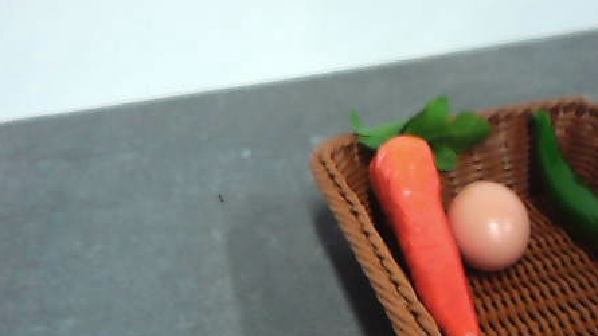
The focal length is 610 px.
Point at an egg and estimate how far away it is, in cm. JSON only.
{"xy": [488, 218], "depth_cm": 32.4}
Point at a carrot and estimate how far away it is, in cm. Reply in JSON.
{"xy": [405, 178], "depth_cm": 33.8}
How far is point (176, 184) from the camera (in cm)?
51.1
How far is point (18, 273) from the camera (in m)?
0.416
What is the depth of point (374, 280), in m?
0.261
